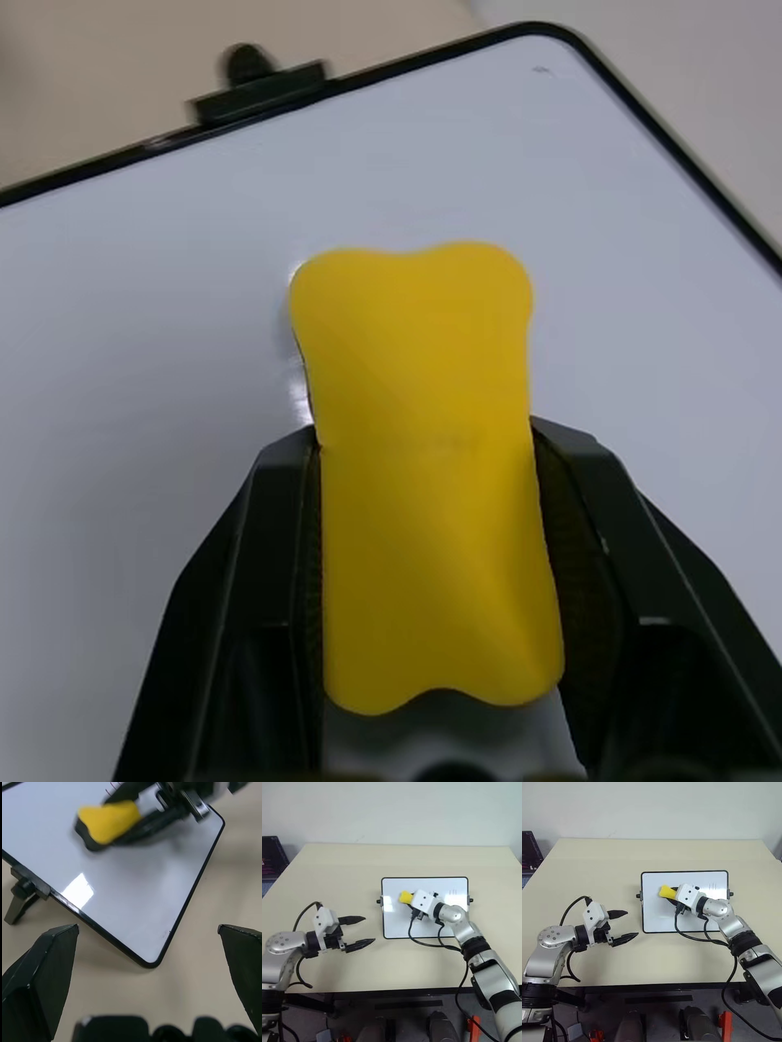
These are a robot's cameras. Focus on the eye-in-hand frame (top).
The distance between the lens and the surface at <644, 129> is 131 mm.
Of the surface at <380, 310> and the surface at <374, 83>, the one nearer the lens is the surface at <380, 310>.
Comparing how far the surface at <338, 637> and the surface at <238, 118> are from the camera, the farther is the surface at <238, 118>.
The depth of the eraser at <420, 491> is 86 mm.
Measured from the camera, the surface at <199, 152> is 123 mm away.
